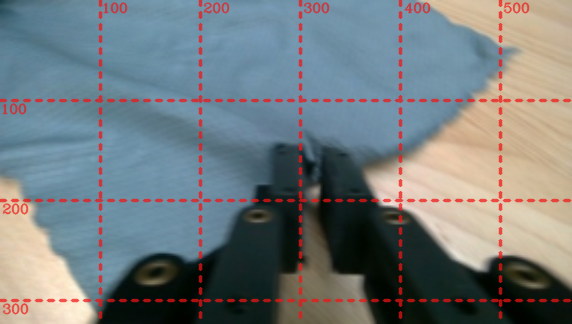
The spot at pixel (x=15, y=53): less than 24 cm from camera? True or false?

True.

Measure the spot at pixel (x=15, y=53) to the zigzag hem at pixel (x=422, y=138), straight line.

Approximately 19.1 cm.

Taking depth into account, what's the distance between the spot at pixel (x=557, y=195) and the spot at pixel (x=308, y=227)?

Approximately 10.4 cm.

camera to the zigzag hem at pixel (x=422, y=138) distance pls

Approximately 12.8 cm.

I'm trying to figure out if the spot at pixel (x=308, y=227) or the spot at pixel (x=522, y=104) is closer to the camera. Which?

The spot at pixel (x=308, y=227).

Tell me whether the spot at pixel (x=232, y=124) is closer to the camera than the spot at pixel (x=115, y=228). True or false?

False.

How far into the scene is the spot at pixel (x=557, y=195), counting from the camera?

Approximately 11.6 cm.

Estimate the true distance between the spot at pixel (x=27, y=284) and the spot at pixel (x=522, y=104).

Approximately 21.7 cm.

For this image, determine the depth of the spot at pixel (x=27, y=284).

Approximately 10.2 cm.

